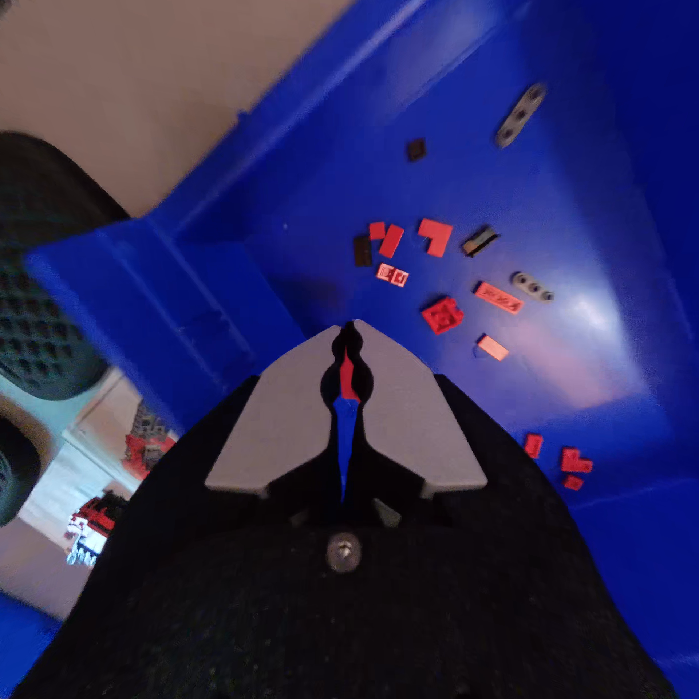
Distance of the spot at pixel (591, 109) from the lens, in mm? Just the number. 128
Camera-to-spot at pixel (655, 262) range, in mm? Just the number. 143
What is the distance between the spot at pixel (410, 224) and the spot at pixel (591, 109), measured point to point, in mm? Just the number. 87
